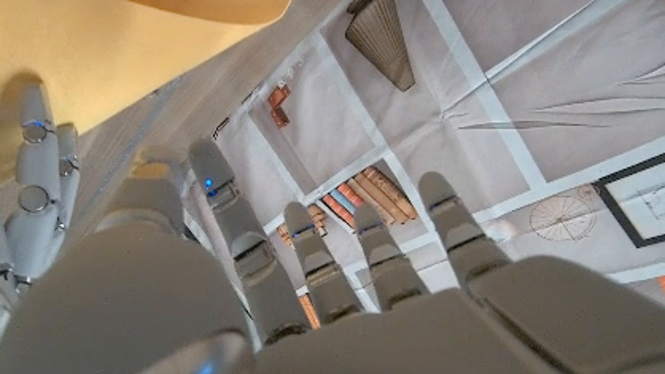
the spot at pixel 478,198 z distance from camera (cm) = 56.0
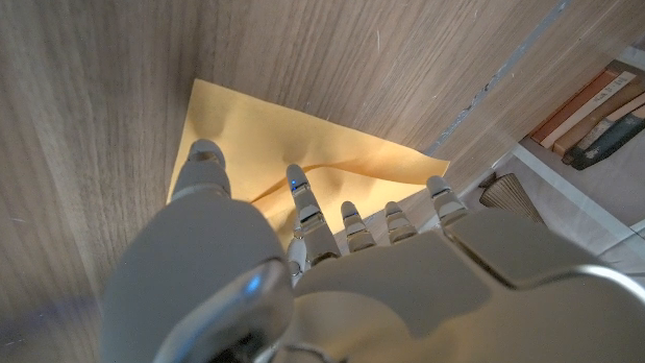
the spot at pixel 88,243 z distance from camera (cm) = 17.4
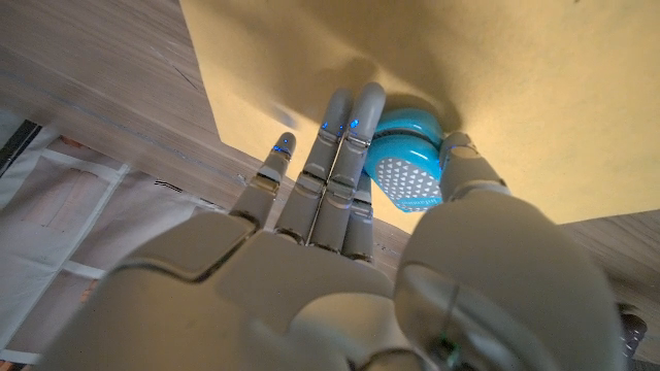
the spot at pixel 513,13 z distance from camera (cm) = 9.0
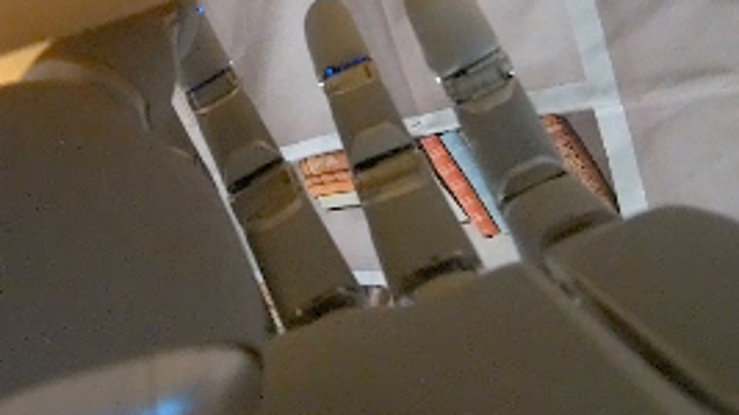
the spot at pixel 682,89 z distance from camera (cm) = 48.1
